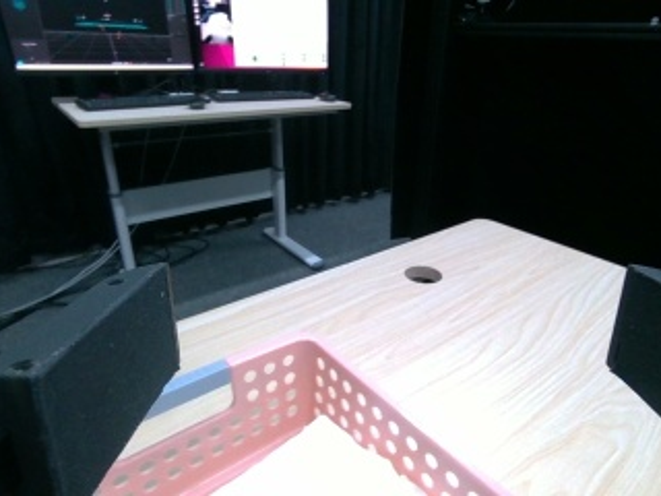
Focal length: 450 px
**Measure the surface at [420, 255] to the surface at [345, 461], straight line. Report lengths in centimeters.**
About 43.0 cm.

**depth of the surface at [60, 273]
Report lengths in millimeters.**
I'd say 2099 mm.

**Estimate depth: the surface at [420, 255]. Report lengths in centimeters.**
It's 64.8 cm away.

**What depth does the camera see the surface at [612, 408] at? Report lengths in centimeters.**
Estimated at 37.6 cm.

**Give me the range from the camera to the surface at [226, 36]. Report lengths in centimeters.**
I'd estimate 190.2 cm.

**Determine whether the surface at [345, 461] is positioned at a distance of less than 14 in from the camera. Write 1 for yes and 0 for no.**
1

